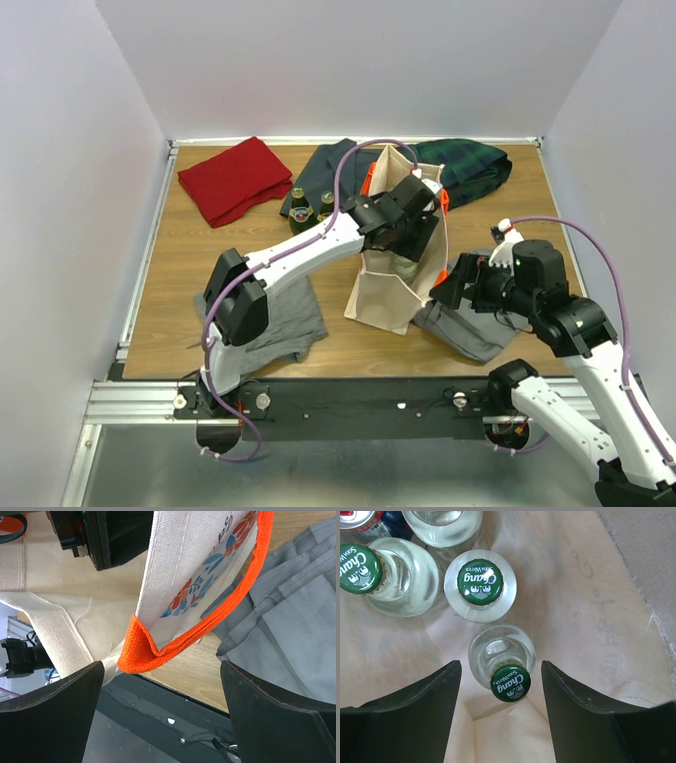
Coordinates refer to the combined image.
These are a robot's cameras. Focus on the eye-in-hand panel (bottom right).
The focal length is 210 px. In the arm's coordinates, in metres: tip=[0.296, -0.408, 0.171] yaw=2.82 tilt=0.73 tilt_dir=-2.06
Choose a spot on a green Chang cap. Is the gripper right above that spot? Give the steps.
Green Chang cap: pixel (510, 683)
Spot straight below the gripper: (500, 665)
Offset right in the picture ≈ 0.005 m
Offset up in the picture ≈ -0.008 m
Picture right, in the arm's axes = (cos(yaw), sin(yaw)) = (cos(2.82), sin(2.82)) = (-0.949, 0.316)
Picture up, in the arm's axes = (-sin(yaw), cos(yaw)) = (-0.316, -0.949)
Move = offset right × picture right + offset up × picture up = 0.005 × (-0.949, 0.316) + (-0.008) × (-0.316, -0.949) = (-0.002, 0.009) m
New position = tip + move = (0.296, -0.408) + (-0.002, 0.009) = (0.294, -0.399) m
Distance to move = √((-0.002)² + 0.009²) = 0.009 m
Lined up (within 0.02 m)? 0.009 < 0.02, so yes
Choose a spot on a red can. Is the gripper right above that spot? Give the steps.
Red can: pixel (356, 521)
Spot straight below the gripper: (500, 665)
Offset right in the picture ≈ -0.096 m
Offset up in the picture ≈ 0.099 m
Picture right, in the arm's axes = (cos(yaw), sin(yaw)) = (cos(2.82), sin(2.82)) = (-0.949, 0.316)
Picture up, in the arm's axes = (-sin(yaw), cos(yaw)) = (-0.316, -0.949)
Move = offset right × picture right + offset up × picture up = -0.096 × (-0.949, 0.316) + 0.099 × (-0.316, -0.949) = (0.060, -0.124) m
New position = tip + move = (0.296, -0.408) + (0.060, -0.124) = (0.356, -0.532) m
Distance to move = √(0.060² + (-0.124)²) = 0.138 m
Lined up (within 0.02 m)? 0.138 ≥ 0.02, so no
